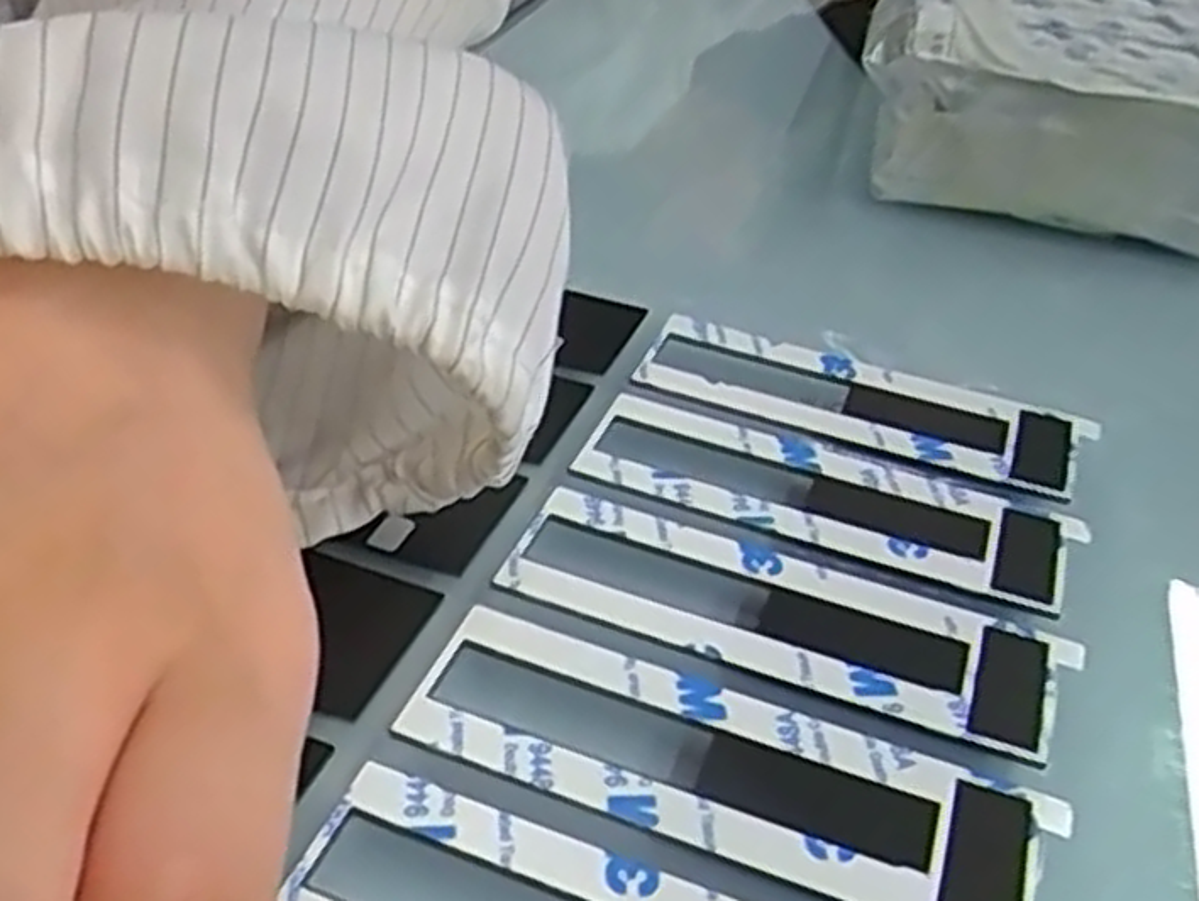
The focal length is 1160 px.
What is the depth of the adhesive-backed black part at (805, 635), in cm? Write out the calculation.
Edges: (519, 539), (1054, 703)
Physical span ≈ 8.9 cm
Apparent span = √((1054 − 519)² + (703 − 539)²) = 560 px
Depth = focal length × physical span ÷ apparent span = 1160 × 8.9 ÷ 560 = 18.4 cm
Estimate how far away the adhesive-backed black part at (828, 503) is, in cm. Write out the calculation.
Edges: (598, 427), (1061, 569)
Physical span ≈ 8.7 cm
Apparent span = √((1061 − 598)² + (569 − 427)²) = 484 px
Depth = focal length × physical span ÷ apparent span = 1160 × 8.7 ÷ 484 = 20.9 cm
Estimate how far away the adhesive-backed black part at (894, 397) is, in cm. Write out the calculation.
Edges: (652, 347), (1074, 459)
Physical span ≈ 8.8 cm
Apparent span = √((1074 − 652)² + (459 − 347)²) = 437 px
Depth = focal length × physical span ÷ apparent span = 1160 × 8.8 ÷ 437 = 23.4 cm
